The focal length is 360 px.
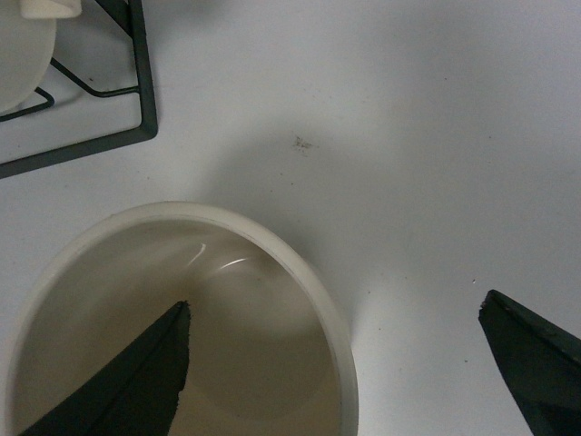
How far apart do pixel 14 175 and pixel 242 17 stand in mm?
160

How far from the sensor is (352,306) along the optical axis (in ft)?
0.55

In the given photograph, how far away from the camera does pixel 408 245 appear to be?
16.6 centimetres

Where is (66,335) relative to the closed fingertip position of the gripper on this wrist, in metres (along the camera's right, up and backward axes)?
(-0.075, -0.011, -0.007)

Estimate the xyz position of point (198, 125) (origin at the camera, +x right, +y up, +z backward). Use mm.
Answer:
(-49, 52, -193)

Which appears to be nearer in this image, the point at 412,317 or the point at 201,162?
the point at 412,317

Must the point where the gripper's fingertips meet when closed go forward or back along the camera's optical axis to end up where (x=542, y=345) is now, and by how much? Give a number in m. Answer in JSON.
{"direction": "back", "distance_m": 0.027}

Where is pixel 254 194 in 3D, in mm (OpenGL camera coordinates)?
(-18, 14, -182)

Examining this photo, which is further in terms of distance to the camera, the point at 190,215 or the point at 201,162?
the point at 201,162

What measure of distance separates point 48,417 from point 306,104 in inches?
6.36

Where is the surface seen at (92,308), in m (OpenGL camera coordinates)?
(-0.063, -0.027, -0.114)

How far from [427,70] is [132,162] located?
0.525ft

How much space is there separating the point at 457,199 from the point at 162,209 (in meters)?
0.13

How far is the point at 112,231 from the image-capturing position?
0.320 ft

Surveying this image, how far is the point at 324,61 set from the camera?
0.19 meters

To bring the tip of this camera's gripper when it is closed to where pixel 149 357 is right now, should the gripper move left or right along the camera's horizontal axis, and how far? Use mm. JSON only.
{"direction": "left", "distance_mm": 39}

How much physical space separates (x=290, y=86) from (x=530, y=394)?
0.533ft

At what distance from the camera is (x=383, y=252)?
0.551ft

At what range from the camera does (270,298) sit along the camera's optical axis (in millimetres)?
172

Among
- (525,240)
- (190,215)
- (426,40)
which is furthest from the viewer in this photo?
(426,40)

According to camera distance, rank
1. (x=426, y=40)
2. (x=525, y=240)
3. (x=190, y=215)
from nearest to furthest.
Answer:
(x=190, y=215) < (x=525, y=240) < (x=426, y=40)

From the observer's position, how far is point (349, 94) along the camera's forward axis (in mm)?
182

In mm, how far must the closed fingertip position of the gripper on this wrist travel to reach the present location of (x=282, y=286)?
73

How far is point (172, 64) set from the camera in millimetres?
202

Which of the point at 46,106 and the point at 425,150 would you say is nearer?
the point at 425,150

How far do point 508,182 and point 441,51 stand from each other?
72mm

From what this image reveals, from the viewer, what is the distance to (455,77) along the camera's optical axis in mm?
174
